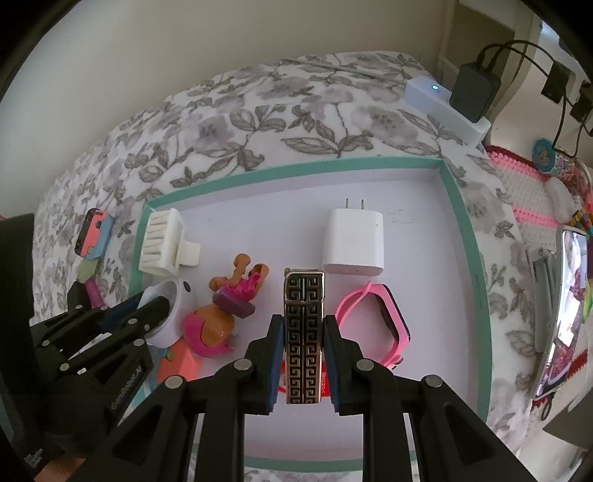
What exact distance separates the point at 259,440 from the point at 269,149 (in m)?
0.28

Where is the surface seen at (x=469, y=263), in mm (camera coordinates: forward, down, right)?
(144, 2, 133)

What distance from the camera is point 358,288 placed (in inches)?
5.99

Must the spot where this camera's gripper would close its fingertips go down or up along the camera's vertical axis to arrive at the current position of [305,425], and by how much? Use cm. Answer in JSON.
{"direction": "down", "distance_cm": 9.0}

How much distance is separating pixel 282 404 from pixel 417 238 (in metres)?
0.17

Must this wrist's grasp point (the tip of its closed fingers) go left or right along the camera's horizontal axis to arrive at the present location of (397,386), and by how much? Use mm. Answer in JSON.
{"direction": "right", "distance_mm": 30}

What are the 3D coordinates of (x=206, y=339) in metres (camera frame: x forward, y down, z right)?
(0.136, 0.052, -0.062)

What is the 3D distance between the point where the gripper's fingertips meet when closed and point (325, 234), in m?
0.07

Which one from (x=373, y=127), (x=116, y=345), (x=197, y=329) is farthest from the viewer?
(x=373, y=127)

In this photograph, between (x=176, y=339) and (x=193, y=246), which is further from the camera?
(x=193, y=246)

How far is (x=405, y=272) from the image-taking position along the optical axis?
16.5 centimetres

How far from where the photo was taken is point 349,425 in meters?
0.14

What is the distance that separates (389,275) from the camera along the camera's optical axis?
0.17m

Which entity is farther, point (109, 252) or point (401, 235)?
point (109, 252)

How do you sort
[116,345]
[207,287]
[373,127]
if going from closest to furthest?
1. [116,345]
2. [207,287]
3. [373,127]

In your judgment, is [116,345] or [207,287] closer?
[116,345]

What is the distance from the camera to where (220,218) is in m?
0.20

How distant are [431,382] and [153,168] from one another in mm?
356

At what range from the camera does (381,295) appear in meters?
0.14

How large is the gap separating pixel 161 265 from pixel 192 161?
0.512 ft

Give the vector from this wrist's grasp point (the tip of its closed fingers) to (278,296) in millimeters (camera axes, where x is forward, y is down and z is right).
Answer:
(46, -9, -19)

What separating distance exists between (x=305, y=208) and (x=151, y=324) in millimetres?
157

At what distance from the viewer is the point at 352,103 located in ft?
0.75

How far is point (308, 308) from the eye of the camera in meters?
0.11

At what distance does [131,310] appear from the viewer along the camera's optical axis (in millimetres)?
145

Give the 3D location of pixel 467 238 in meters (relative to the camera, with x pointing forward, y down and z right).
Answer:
(0.144, -0.018, 0.131)

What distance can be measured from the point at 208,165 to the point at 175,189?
4.8 centimetres
